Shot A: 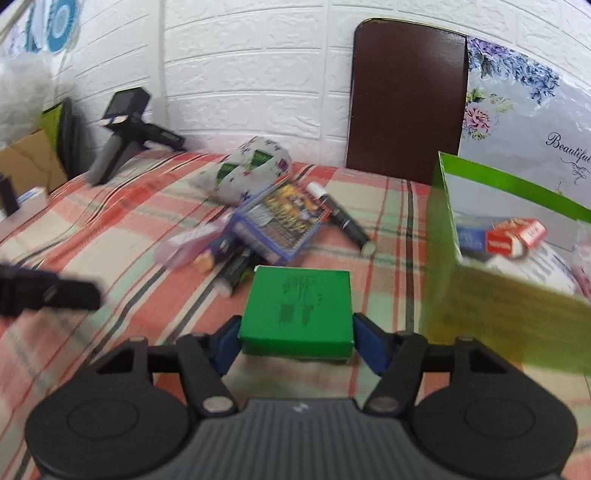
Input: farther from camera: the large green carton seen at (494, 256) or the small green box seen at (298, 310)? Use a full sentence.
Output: Between the large green carton seen at (494, 256) and the small green box seen at (298, 310), the one lying at greater depth is the large green carton.
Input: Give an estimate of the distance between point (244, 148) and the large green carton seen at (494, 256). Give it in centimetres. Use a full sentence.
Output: The 3D distance between point (244, 148) and the large green carton seen at (494, 256) comes to 28.2 cm.
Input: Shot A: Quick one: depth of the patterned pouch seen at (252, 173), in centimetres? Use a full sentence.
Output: The patterned pouch seen at (252, 173) appears at a camera distance of 28.4 cm.
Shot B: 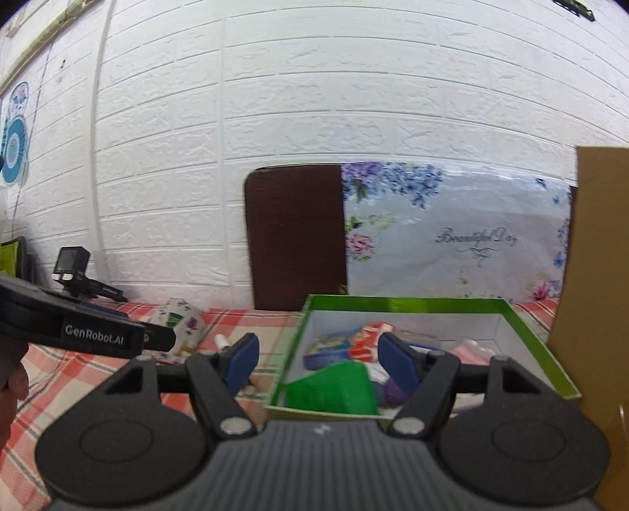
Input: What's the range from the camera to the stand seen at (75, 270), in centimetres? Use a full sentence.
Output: The camera is separated from the stand seen at (75, 270) by 39.6 cm.
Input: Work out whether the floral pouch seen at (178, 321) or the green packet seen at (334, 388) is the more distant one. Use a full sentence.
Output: In this photo, of the floral pouch seen at (178, 321) and the green packet seen at (334, 388), the more distant one is the floral pouch.
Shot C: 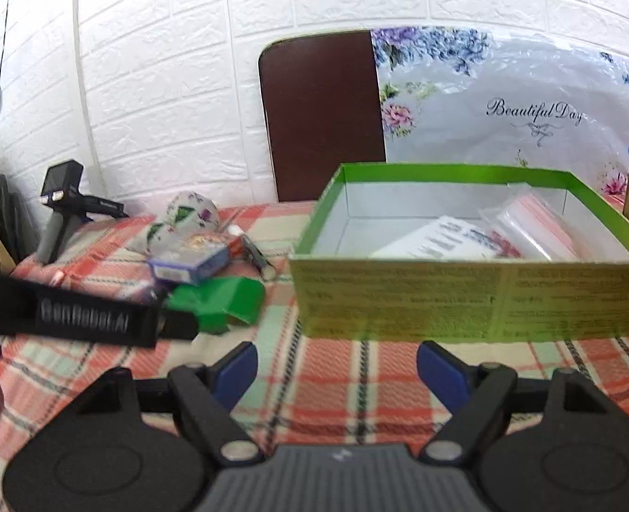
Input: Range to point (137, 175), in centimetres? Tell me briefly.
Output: The depth of point (137, 175) is 55.8 cm.
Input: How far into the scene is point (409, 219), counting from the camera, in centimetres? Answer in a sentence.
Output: The distance between the camera and point (409, 219) comes out to 38.0 cm.
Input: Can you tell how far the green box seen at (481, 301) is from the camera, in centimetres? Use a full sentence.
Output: In this image, the depth of the green box seen at (481, 301) is roughly 19.1 cm.
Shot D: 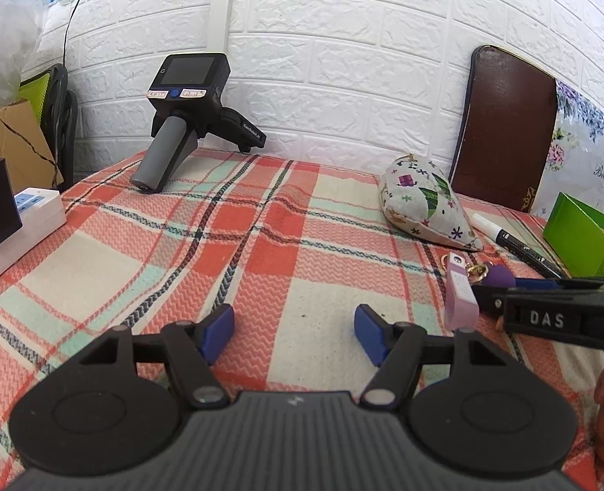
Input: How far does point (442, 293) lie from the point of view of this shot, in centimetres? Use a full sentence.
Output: From where the picture was taken, point (442, 293) is about 18.5 cm away.
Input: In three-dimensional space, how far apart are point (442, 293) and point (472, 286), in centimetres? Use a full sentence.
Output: The segment joining point (442, 293) and point (472, 286) has a length of 2.3 cm.
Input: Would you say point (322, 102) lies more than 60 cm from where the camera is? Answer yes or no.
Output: no
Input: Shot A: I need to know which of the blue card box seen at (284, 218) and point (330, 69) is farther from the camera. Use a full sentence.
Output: Of the blue card box seen at (284, 218) and point (330, 69), the one with the larger depth is point (330, 69).
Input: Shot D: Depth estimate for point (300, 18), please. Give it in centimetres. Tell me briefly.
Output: Along the camera's viewing axis, point (300, 18) is 31.1 cm out.
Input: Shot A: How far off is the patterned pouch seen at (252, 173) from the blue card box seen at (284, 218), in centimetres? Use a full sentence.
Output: The estimated distance from the patterned pouch seen at (252, 173) to the blue card box seen at (284, 218) is 9.3 cm.
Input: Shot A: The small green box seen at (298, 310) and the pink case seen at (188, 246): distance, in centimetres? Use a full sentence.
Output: The estimated distance from the pink case seen at (188, 246) to the small green box seen at (298, 310) is 12.3 cm.
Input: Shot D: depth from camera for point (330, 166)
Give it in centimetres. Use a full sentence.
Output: Relative to the camera, point (330, 166) sits at a depth of 38.4 cm.
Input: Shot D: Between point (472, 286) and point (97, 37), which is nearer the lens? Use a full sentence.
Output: Measured from the camera, the closer of point (97, 37) and point (472, 286) is point (472, 286).
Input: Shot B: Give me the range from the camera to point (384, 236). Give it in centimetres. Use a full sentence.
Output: From where the picture was taken, point (384, 236) is about 45.6 cm away.
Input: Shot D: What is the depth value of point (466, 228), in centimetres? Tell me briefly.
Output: Looking through the camera, point (466, 228) is about 23.1 cm away.
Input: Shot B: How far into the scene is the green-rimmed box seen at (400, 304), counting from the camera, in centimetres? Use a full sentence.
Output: The range from the camera to the green-rimmed box seen at (400, 304) is 36.6 cm.
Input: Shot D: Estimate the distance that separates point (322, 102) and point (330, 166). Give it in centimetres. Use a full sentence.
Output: The real-world distance between point (322, 102) and point (330, 166) is approximately 9.4 cm.
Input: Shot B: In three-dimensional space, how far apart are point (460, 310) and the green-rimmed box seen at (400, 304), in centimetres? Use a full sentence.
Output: distance from point (460, 310) to the green-rimmed box seen at (400, 304) is roughly 8.4 cm
